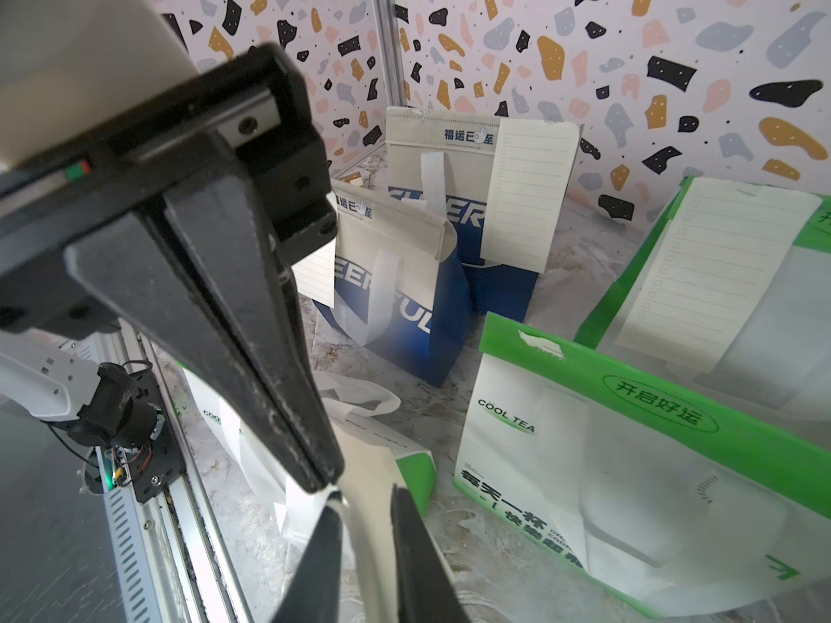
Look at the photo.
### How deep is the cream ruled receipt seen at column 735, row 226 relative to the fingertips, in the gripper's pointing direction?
18.9 centimeters

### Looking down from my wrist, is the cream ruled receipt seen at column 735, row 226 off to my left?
No

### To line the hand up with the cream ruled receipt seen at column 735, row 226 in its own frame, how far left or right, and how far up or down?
Right by 26.1 centimeters, up by 2.6 centimeters

